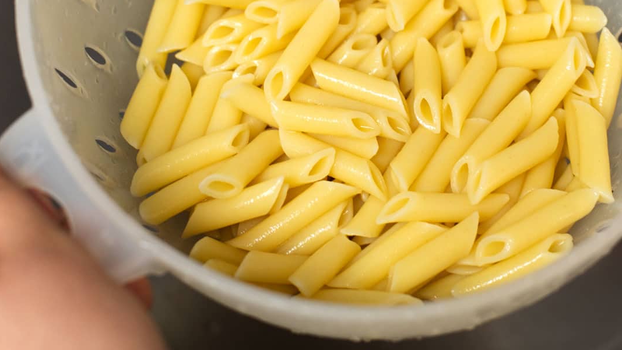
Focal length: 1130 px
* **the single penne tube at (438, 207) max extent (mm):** 46
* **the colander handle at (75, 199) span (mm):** 63
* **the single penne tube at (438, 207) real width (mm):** 10
